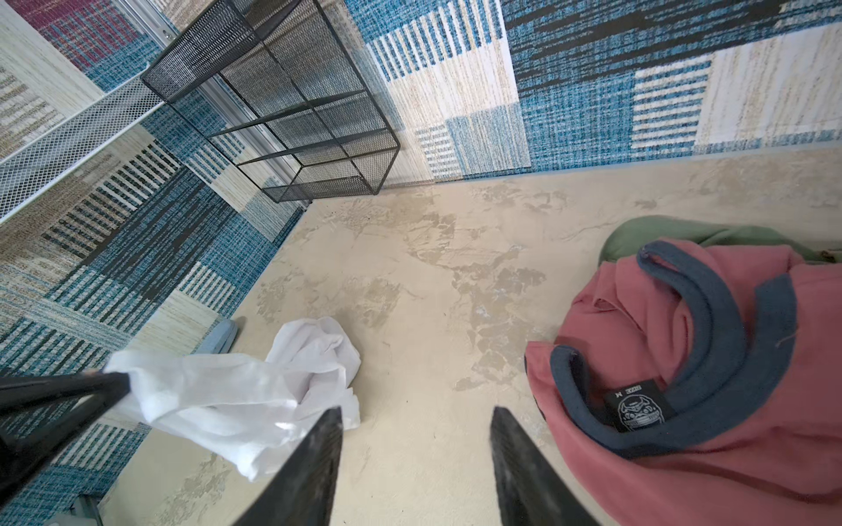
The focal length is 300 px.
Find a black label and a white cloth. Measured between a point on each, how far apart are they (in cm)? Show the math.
Black label: pixel (638, 408), depth ≈ 20.8 cm
White cloth: pixel (235, 402), depth ≈ 23.7 cm
Difference across the image ≈ 30.2 cm
Depth difference = 23.7 - 20.8 = 2.9 cm
Straight-line distance = sqrt(difference across the image^2 + depth difference^2) = sqrt(30.2^2 + 2.9^2) = 30.3 cm
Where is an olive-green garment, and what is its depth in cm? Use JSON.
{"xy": [644, 229], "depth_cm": 33.2}
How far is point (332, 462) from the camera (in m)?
0.084
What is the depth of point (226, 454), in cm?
23.5
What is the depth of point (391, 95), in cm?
52.7
